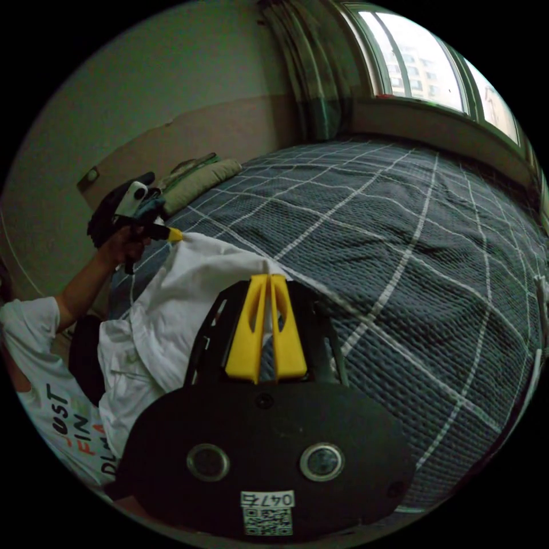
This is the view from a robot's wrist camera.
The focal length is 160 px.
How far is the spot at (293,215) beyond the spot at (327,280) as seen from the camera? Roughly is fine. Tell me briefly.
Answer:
166mm farther.
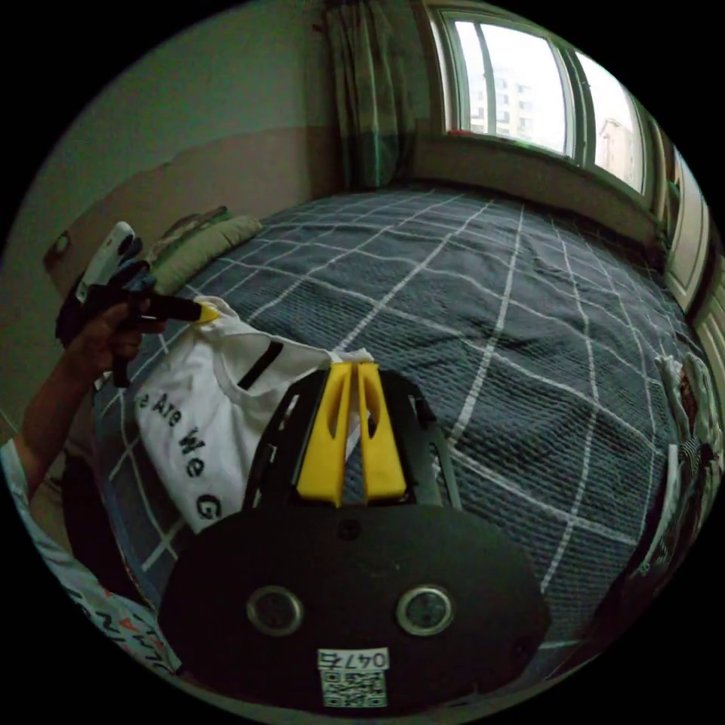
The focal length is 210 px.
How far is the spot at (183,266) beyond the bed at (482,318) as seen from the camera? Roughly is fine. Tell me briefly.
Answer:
274mm farther.
